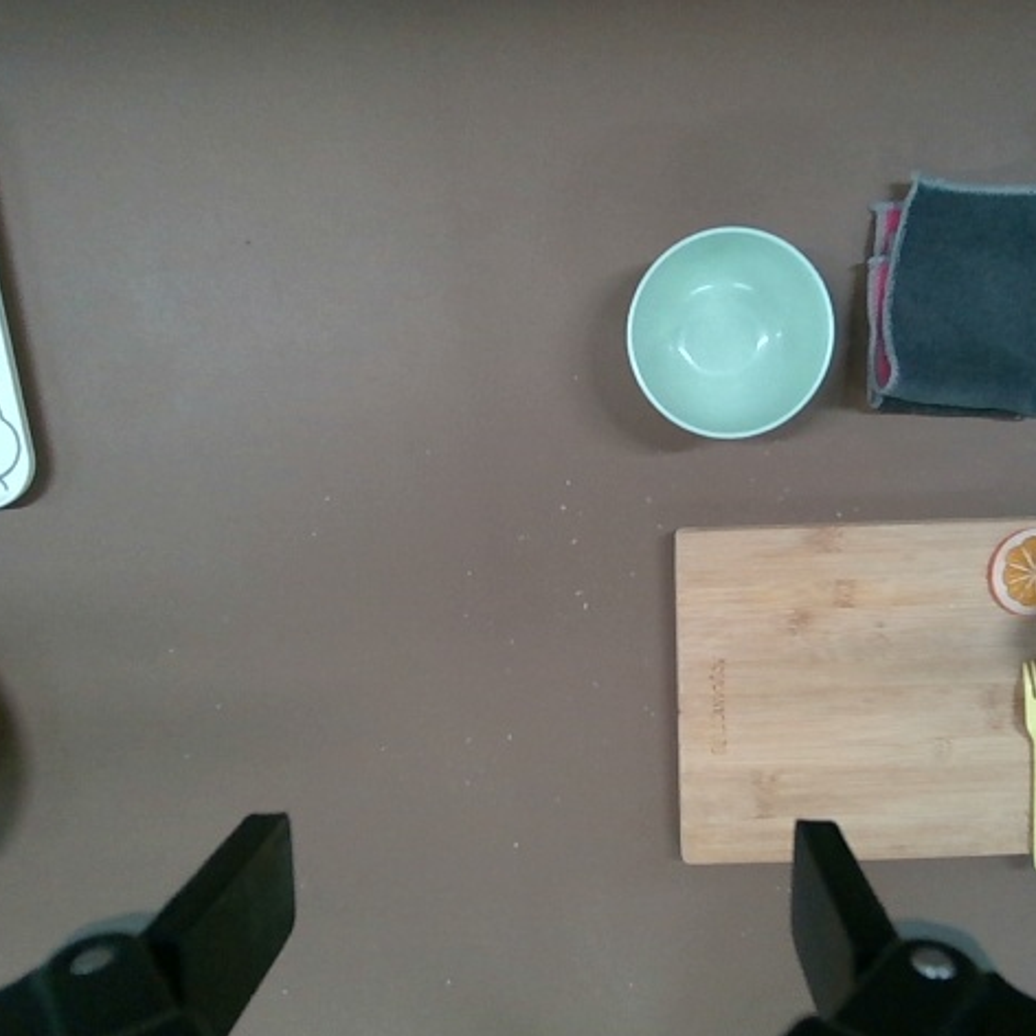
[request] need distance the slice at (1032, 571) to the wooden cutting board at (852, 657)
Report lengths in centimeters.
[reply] 12.9 centimeters
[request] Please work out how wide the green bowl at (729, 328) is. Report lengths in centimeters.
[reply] 12.0 centimeters
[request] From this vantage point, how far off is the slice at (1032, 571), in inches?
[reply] 21.7 inches
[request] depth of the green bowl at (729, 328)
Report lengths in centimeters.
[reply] 53.1 centimeters
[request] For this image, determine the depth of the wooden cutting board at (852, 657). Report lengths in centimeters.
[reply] 56.7 centimeters
